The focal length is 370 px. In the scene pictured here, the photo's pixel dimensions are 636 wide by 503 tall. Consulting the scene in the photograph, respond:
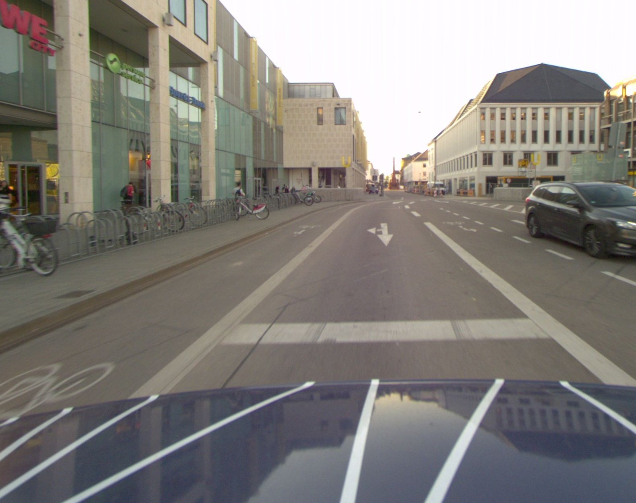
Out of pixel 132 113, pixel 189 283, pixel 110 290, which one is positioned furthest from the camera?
pixel 132 113

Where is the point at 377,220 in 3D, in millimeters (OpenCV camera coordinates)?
(2655, -1365, 15683)

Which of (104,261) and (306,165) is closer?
(104,261)

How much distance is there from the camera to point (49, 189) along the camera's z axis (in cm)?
1867

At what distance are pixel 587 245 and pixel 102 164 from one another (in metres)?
21.1

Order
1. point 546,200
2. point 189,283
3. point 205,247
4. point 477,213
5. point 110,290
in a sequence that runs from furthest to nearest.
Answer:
point 477,213, point 205,247, point 546,200, point 189,283, point 110,290

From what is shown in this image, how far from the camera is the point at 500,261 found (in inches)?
279

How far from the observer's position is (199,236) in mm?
12743

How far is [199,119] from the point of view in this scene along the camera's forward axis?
28.7m

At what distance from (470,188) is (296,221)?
4149 cm

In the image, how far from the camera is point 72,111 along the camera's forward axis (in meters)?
13.6

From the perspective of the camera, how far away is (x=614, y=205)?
7.14 metres

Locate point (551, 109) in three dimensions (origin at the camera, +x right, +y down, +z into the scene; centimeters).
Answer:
(3296, -1962, 4513)

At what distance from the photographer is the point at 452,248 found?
8798 mm

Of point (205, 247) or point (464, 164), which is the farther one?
point (464, 164)

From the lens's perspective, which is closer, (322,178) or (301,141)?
(301,141)

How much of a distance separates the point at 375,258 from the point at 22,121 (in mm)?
16178

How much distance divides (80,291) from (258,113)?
3567 centimetres

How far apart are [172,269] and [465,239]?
7185 millimetres

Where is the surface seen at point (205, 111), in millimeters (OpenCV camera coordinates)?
(-6741, -8645, 22911)

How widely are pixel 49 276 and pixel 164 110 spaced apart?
14219 mm

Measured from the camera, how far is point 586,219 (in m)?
6.53

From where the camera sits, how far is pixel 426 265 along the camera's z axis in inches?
288
